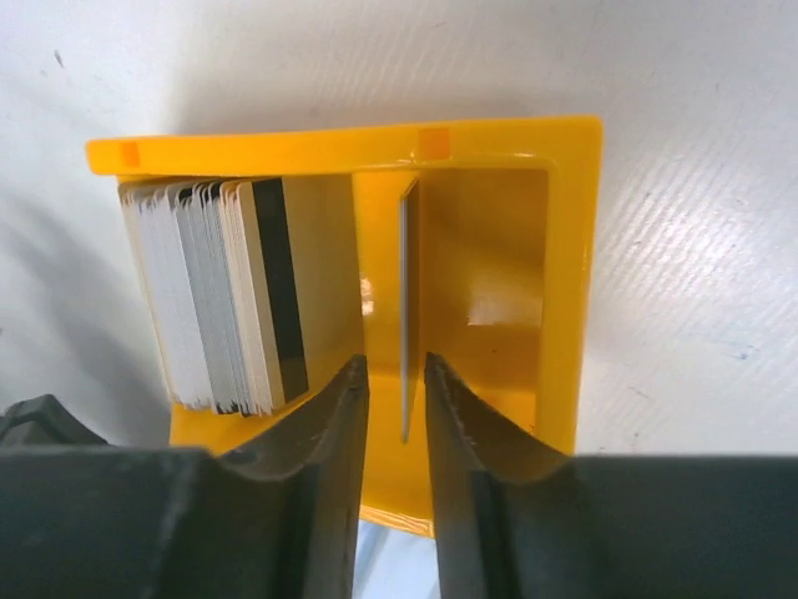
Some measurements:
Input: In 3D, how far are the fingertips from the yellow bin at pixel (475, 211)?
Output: 0.069m
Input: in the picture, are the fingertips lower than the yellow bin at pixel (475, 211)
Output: yes
